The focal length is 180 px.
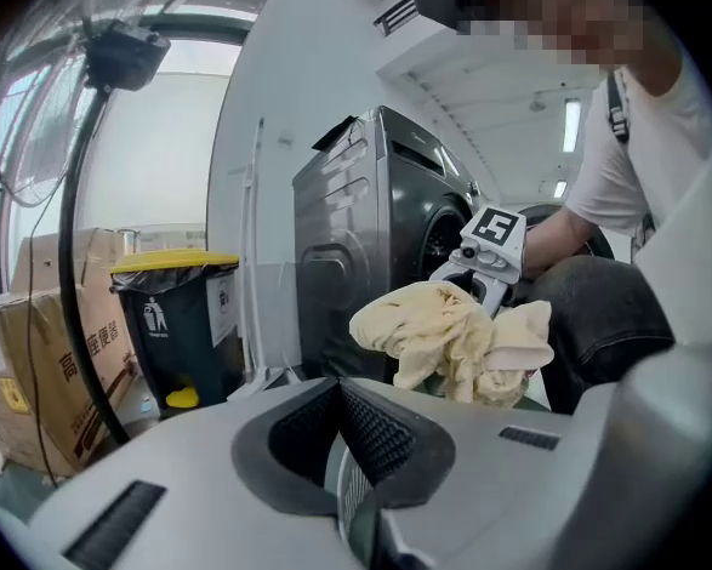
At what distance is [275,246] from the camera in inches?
34.67

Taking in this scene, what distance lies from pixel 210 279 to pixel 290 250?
1.669 ft

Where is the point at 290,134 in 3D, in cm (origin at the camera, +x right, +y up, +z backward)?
(-35.9, 86.7, -83.3)

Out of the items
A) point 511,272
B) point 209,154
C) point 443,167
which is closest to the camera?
point 511,272

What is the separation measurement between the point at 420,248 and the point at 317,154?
1.471 feet

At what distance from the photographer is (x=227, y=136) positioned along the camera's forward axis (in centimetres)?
63.9

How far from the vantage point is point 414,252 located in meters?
0.390

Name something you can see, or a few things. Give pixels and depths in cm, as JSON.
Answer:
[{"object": "grey front-loading washing machine", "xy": [375, 218], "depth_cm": 36.3}, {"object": "yellow lid", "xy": [177, 261], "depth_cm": 36.7}]

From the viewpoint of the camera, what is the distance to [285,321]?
2.439ft

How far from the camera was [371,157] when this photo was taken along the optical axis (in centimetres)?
34.4

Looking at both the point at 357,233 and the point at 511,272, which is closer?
the point at 511,272

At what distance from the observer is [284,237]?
2.961ft

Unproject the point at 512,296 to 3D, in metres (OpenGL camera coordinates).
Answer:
(0.219, -0.015, -0.214)

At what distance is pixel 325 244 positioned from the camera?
1.742ft

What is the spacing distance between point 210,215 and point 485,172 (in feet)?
14.539

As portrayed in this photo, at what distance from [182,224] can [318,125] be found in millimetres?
1011

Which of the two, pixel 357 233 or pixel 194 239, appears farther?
pixel 194 239

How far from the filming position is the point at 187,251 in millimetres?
401
